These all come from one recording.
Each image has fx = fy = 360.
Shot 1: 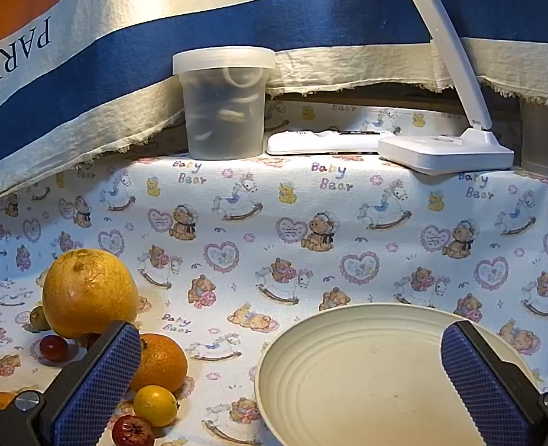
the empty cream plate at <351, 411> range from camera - 213 mm
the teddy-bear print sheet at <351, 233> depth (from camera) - 317 mm
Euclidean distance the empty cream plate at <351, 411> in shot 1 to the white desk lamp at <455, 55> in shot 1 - 309 mm
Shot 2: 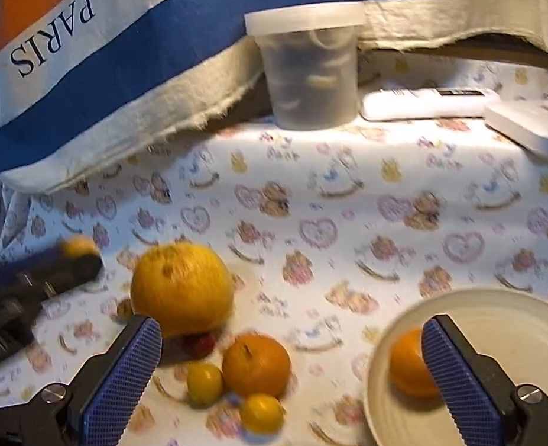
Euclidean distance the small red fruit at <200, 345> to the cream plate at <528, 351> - 263 mm
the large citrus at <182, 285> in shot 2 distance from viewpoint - 256 mm
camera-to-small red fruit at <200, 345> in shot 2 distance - 277 mm
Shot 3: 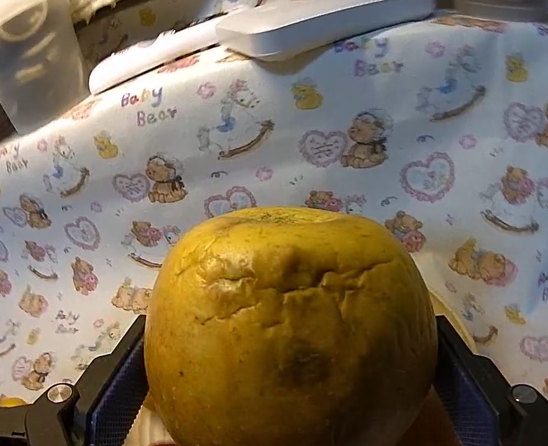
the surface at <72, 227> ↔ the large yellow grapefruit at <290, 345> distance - 256 mm
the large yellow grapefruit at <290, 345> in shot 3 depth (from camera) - 73 mm
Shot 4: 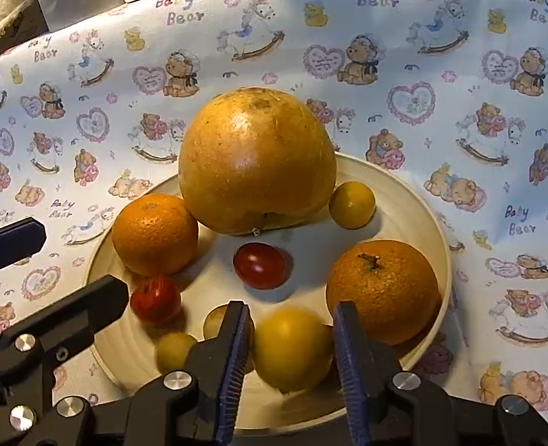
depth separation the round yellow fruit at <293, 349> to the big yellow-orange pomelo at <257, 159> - 53 mm
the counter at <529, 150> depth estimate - 215 mm
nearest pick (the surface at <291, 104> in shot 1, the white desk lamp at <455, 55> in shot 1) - the white desk lamp at <455, 55> in shot 1
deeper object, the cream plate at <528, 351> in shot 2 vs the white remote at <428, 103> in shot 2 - the white remote
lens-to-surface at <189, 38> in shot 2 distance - 260 mm
